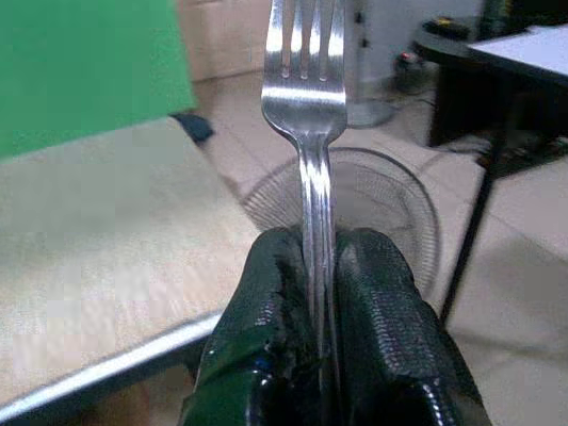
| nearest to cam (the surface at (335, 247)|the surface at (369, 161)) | the surface at (335, 247) |
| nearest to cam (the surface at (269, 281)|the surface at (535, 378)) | the surface at (269, 281) |
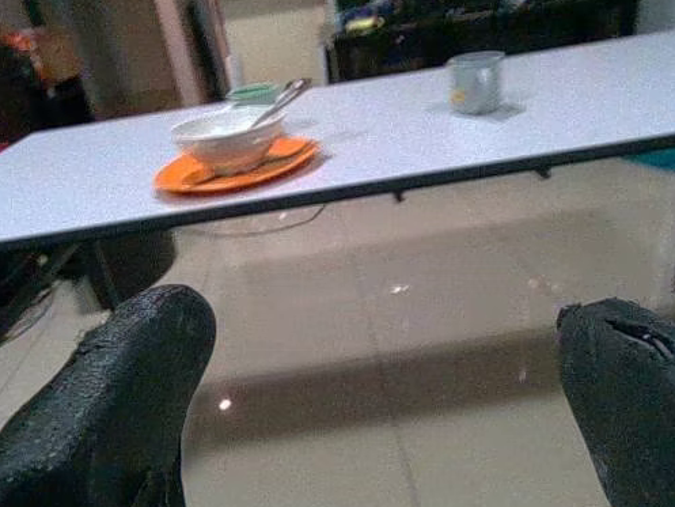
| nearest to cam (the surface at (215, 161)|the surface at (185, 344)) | the surface at (185, 344) |
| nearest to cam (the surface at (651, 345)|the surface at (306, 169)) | the surface at (651, 345) |
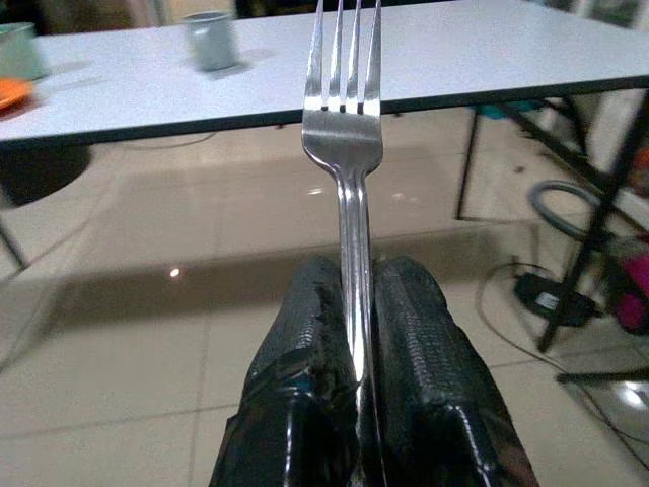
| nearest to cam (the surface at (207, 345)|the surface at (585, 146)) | the surface at (585, 146) |
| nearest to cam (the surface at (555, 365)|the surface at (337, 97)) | the surface at (337, 97) |
